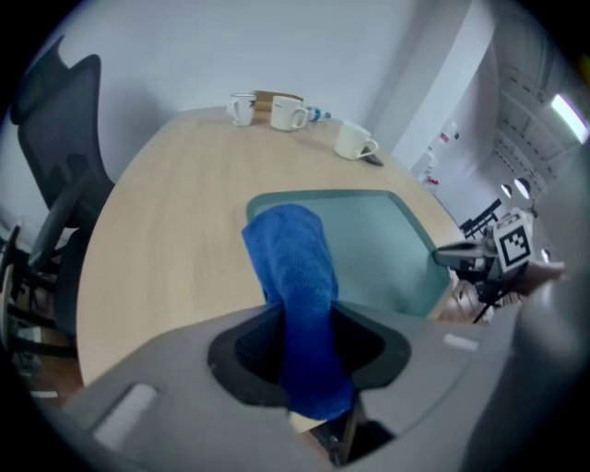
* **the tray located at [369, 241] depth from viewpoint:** 0.20 metres
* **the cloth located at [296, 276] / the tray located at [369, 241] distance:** 0.15 metres
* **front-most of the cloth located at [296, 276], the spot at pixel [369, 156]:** the cloth located at [296, 276]
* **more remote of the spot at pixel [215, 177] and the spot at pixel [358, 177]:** the spot at pixel [358, 177]
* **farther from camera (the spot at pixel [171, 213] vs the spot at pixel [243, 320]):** the spot at pixel [171, 213]
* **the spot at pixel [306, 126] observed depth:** 0.45 metres
